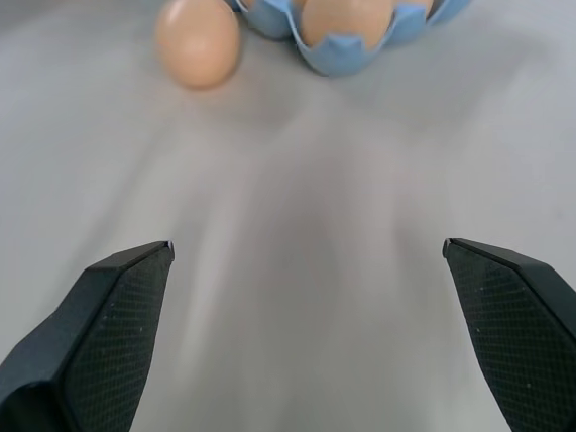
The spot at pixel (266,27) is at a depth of 19.2 cm.
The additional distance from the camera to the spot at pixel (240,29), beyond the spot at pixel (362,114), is 3.4 cm.
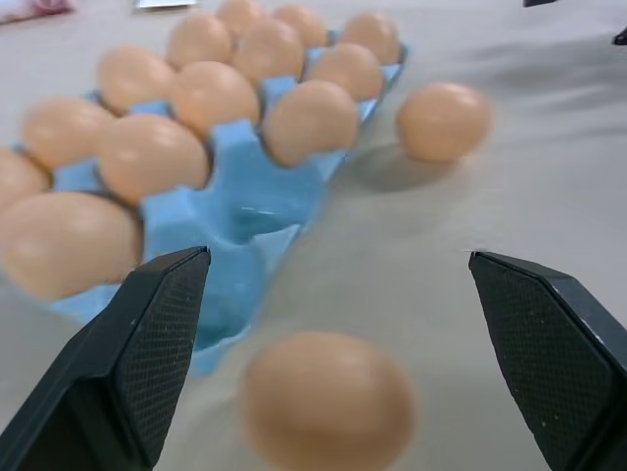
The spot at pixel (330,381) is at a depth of 10.2 cm.
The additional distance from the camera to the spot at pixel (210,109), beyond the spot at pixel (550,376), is 10.0 cm.
